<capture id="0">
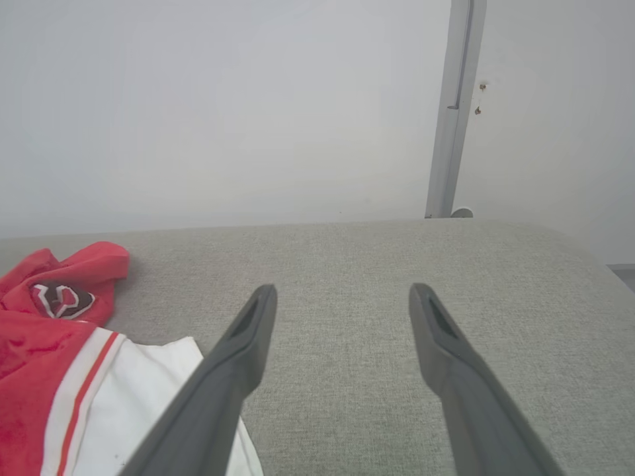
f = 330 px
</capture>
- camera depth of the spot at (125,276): 31.3 cm
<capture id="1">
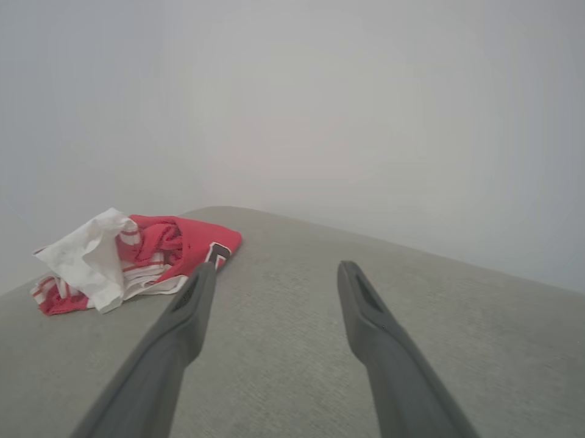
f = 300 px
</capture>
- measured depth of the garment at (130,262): 32.1 cm
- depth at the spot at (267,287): 33.1 cm
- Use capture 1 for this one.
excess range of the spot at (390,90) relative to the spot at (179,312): 39.2 cm
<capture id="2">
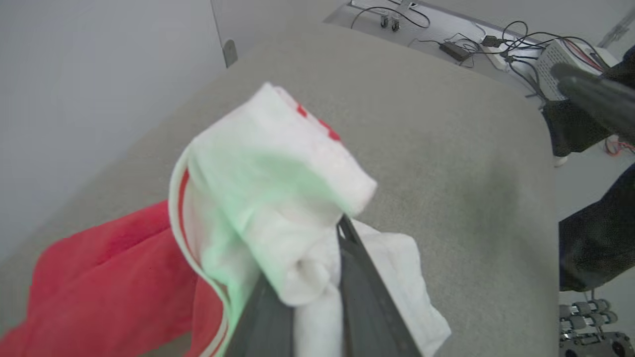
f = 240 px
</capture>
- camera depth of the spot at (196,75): 46.1 cm
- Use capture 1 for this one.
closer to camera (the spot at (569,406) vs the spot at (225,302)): the spot at (569,406)
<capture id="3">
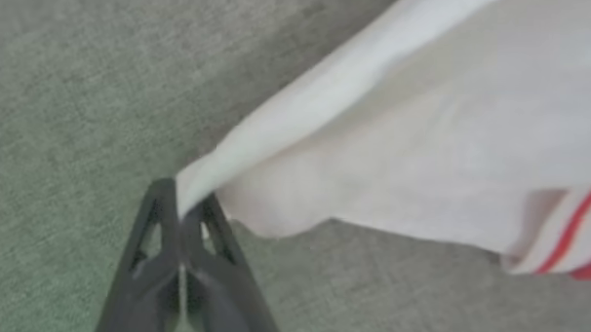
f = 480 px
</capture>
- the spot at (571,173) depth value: 12.3 cm
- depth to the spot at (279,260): 12.6 cm
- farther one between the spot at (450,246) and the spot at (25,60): the spot at (450,246)
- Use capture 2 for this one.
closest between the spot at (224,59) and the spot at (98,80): the spot at (98,80)
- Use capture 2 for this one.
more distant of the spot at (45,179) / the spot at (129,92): the spot at (129,92)
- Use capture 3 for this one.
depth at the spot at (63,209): 11.6 cm
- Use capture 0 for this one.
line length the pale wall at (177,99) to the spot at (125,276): 29.2 cm
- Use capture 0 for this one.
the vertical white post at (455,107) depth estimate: 52.8 cm
